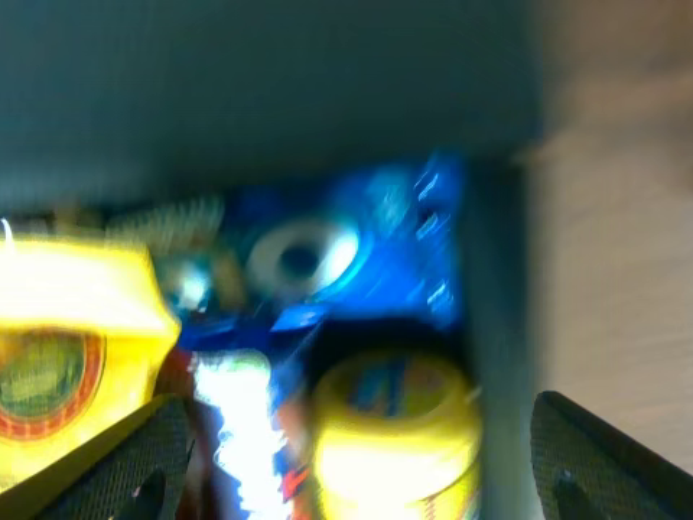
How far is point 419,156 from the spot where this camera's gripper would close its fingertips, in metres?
0.099

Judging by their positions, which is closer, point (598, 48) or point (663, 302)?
point (598, 48)

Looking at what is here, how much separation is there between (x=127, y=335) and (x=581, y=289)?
6.17 inches

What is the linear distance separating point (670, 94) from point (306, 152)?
0.124 meters

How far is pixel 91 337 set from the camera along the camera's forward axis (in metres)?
0.125

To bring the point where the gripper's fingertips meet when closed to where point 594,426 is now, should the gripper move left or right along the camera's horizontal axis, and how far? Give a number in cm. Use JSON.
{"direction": "right", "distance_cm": 3.9}

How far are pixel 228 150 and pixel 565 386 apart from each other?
160 mm

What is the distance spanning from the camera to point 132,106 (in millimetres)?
156

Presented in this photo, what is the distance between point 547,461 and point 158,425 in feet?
0.234

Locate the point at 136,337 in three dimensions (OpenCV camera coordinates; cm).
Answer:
(-5.7, 2.1, 12.8)

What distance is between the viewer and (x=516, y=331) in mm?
182

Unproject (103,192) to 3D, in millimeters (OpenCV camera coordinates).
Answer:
(-85, -24, 165)

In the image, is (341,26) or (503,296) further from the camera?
(503,296)

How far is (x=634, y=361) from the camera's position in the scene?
0.609 feet

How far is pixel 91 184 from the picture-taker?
0.164 m

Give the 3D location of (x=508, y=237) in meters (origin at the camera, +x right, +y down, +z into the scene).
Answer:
(0.059, -0.008, 0.170)

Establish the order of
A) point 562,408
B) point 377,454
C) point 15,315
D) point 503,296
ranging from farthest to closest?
point 503,296 → point 377,454 → point 15,315 → point 562,408

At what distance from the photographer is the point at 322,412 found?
155 millimetres

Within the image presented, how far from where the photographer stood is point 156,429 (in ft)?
0.265

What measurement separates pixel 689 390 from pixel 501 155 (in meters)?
0.129

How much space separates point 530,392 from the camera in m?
0.191

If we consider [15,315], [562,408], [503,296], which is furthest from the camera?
[503,296]

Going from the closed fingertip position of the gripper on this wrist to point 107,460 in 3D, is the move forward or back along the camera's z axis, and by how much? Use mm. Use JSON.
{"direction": "back", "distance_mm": 28}

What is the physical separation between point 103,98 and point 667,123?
191 millimetres

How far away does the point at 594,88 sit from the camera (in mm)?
154

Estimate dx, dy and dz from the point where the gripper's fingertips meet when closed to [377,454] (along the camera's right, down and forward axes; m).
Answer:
(0.009, 0.027, 0.053)
